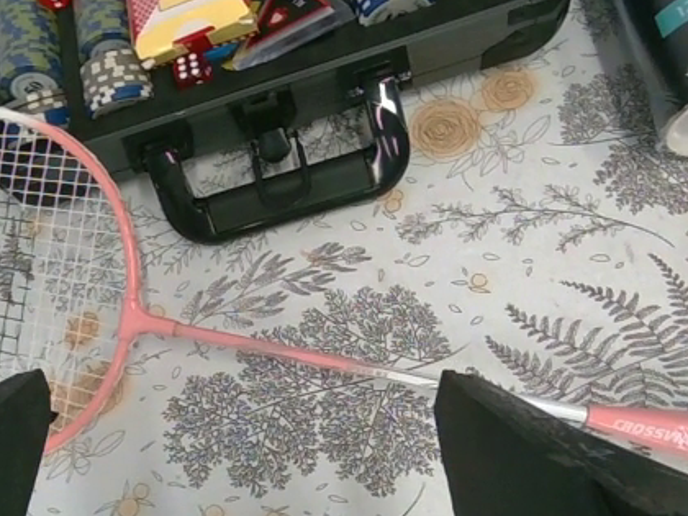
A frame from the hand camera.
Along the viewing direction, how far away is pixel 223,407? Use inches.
Approximately 14.2 inches

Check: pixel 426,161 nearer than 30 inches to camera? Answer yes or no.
Yes

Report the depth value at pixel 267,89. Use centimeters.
Approximately 37.2 centimeters

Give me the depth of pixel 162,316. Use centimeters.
Approximately 35.0 centimeters

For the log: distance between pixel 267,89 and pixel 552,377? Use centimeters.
Approximately 20.2 centimeters

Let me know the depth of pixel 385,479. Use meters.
Approximately 0.337 meters

